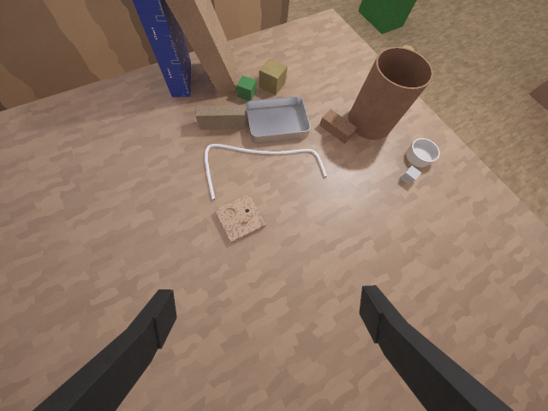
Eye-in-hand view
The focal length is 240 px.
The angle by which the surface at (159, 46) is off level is 90 degrees.
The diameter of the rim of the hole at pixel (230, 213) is 0.9in.
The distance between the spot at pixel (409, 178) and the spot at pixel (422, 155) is 3.1in.
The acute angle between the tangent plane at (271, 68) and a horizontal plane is 0 degrees.
